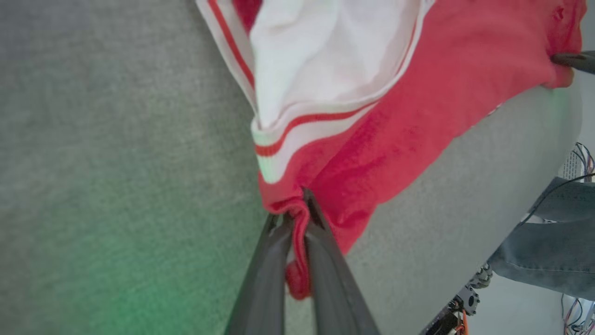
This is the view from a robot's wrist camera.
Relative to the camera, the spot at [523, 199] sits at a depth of 22.6 cm.
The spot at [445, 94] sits 15.7 cm from the camera.
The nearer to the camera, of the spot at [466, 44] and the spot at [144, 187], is the spot at [144, 187].
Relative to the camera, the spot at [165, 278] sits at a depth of 10.1 cm.
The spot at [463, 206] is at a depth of 18.2 cm.
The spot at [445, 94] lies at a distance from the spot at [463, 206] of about 9.3 cm.
